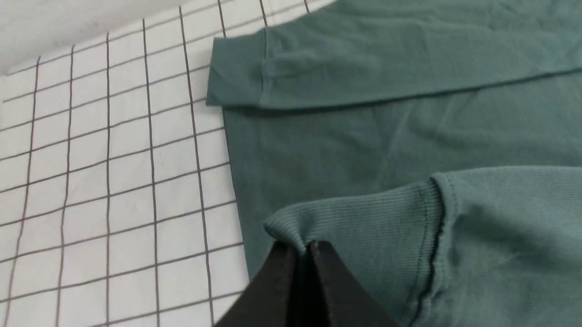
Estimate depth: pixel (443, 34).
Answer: 15.4in
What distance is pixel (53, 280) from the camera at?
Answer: 14.9in
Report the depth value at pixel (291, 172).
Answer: 14.5in
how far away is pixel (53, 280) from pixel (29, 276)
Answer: 1.1in
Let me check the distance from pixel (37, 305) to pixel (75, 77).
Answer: 9.9in
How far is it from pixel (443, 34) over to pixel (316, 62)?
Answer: 4.8in
